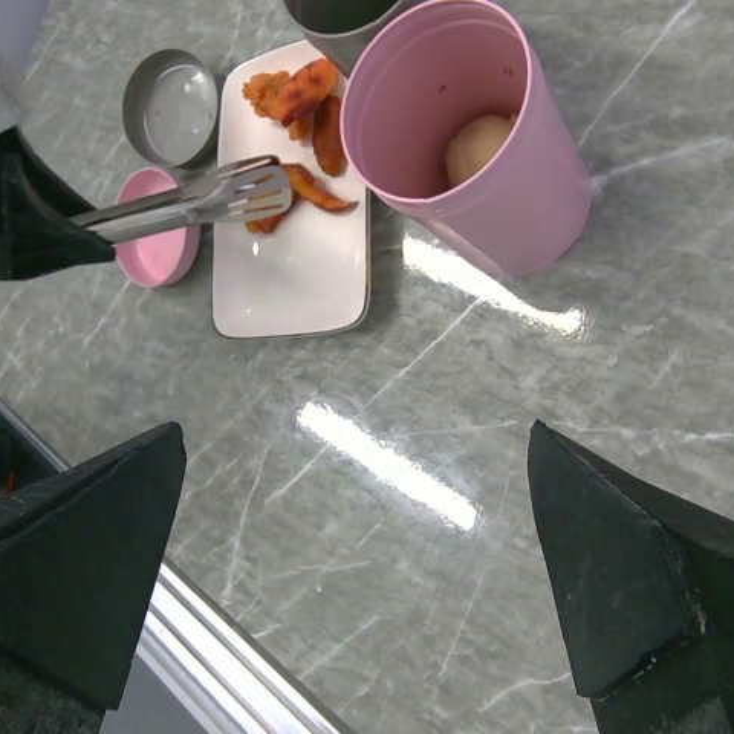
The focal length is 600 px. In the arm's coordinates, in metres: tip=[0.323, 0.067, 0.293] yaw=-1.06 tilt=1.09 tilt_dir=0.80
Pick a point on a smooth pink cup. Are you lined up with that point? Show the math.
Smooth pink cup: pixel (456, 61)
Spot straight below the gripper: (576, 443)
Gap right in the image ≈ -0.038 m
Gap up in the image ≈ 0.220 m
Image right, in the arm's axes = (cos(yaw), sin(yaw)) = (cos(-1.06), sin(-1.06)) = (0.489, -0.872)
Image up, in the arm's axes = (-sin(yaw), cos(yaw)) = (0.872, 0.489)
Move = gap right * image right + gap up * image up = -0.038 * (0.489, -0.872) + 0.220 * (0.872, 0.489) = (0.173, 0.141) m
Target = tip + move = (0.323, 0.067) + (0.173, 0.141) = (0.496, 0.208) m
Length of the move = sqrt(0.173^2 + 0.141^2) = 0.223 m
Lined up (within 0.02 m)? 0.223 >= 0.02, so no
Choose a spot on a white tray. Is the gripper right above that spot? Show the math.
White tray: pixel (292, 282)
Spot straight below the gripper: (576, 443)
Gap right in the image ≈ -0.224 m
Gap up in the image ≈ 0.135 m
Image right, in the arm's axes = (cos(yaw), sin(yaw)) = (cos(-1.06), sin(-1.06)) = (0.489, -0.872)
Image up, in the arm's axes = (-sin(yaw), cos(yaw)) = (0.872, 0.489)
Move = gap right * image right + gap up * image up = -0.224 * (0.489, -0.872) + 0.135 * (0.872, 0.489) = (0.008, 0.261) m
Target = tip + move = (0.323, 0.067) + (0.008, 0.261) = (0.331, 0.328) m
Length of the move = sqrt(0.008^2 + 0.261^2) = 0.261 m
Lined up (within 0.02 m)? 0.261 >= 0.02, so no
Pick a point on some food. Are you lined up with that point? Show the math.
Food: pixel (482, 136)
Spot straight below the gripper: (576, 443)
Gap right in the image ≈ -0.045 m
Gap up in the image ≈ 0.204 m
Image right, in the arm's axes = (cos(yaw), sin(yaw)) = (cos(-1.06), sin(-1.06)) = (0.489, -0.872)
Image up, in the arm's axes = (-sin(yaw), cos(yaw)) = (0.872, 0.489)
Move = gap right * image right + gap up * image up = -0.045 * (0.489, -0.872) + 0.204 * (0.872, 0.489) = (0.156, 0.139) m
Target = tip + move = (0.323, 0.067) + (0.156, 0.139) = (0.479, 0.206) m
Length of the move = sqrt(0.156^2 + 0.139^2) = 0.209 m
Lined up (within 0.02 m)? 0.209 >= 0.02, so no
